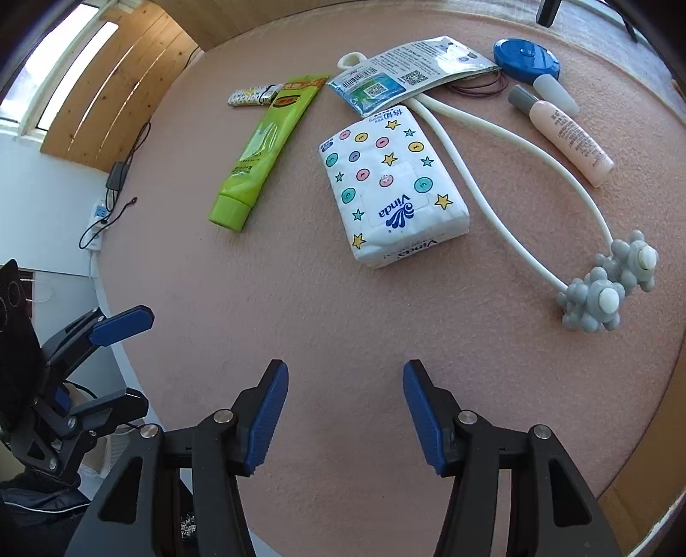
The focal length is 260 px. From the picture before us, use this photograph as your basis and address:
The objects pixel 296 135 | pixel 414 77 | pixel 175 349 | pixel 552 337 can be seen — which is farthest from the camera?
pixel 175 349

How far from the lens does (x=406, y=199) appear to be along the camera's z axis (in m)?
0.103

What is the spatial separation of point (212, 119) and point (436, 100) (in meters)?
0.264

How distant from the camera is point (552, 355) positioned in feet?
0.310

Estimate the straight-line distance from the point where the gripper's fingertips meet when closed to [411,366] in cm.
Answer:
3.4

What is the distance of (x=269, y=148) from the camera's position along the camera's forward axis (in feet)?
0.533

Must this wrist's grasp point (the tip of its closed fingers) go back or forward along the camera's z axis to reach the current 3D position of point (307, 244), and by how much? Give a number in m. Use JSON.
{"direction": "forward", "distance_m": 0.028}

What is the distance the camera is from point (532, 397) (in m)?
0.096

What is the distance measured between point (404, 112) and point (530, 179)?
7.3cm

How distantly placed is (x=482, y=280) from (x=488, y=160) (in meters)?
0.067

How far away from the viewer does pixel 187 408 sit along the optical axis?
0.670ft

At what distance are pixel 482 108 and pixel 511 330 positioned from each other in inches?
5.13

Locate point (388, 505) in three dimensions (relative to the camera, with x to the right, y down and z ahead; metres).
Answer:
(0.026, 0.124, 0.120)

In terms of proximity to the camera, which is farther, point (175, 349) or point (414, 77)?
point (175, 349)

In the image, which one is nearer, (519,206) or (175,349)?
(519,206)

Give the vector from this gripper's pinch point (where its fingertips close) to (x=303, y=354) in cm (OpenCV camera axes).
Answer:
(-2.5, -0.3, 2.2)

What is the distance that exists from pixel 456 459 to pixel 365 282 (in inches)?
3.83

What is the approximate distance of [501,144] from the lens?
0.359 feet

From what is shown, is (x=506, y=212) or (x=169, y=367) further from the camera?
(x=169, y=367)

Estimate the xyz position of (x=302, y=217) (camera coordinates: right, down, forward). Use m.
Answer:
(-0.026, -0.050, 0.160)

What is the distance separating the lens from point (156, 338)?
23.7 cm

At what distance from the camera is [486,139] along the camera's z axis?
0.113 metres

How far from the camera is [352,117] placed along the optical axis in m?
0.152

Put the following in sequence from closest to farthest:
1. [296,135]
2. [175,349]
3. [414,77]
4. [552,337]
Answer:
[552,337]
[414,77]
[296,135]
[175,349]

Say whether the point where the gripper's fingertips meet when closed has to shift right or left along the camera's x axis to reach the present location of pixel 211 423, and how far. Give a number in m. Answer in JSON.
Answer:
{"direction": "left", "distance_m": 0.044}

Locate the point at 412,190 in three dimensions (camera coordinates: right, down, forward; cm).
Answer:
(2.8, -4.5, 10.2)

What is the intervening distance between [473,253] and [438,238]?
0.86 inches
